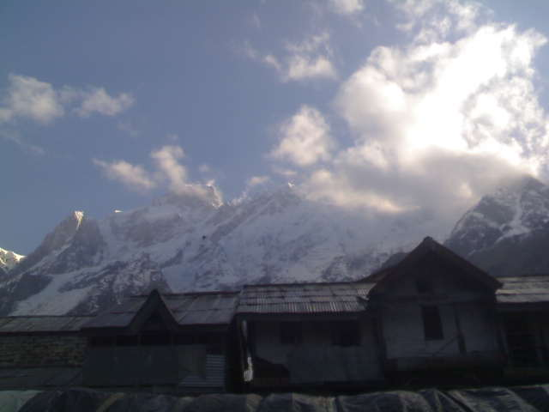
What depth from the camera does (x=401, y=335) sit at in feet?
59.1

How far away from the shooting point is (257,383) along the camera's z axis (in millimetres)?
17562

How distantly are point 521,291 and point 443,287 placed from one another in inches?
151

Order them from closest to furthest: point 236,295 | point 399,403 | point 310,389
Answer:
point 399,403 → point 310,389 → point 236,295

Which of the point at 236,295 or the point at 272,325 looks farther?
the point at 236,295

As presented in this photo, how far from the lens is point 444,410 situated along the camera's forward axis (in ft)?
37.3

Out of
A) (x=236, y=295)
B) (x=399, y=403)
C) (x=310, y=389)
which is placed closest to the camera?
(x=399, y=403)

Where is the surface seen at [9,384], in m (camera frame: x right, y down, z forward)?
(-13.46, 9.02, 20.77)

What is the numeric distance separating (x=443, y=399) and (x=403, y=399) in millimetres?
1134

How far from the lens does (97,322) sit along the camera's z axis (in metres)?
18.5

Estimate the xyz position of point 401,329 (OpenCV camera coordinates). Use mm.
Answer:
(5584, 5433, 18078)

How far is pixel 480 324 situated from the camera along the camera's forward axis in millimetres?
18281

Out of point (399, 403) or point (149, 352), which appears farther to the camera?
point (149, 352)

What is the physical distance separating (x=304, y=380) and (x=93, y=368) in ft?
30.4

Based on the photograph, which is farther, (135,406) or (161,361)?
(161,361)

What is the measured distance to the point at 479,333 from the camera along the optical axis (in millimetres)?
18141

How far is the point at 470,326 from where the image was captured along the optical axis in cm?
1820

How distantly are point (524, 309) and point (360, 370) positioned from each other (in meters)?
7.61

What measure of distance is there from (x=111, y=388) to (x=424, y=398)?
41.9 ft

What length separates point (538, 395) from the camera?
11523 millimetres

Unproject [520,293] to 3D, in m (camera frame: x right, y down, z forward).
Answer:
(11.25, 3.99, 18.75)

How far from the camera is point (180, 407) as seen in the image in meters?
12.2

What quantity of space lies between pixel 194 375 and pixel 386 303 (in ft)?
29.2
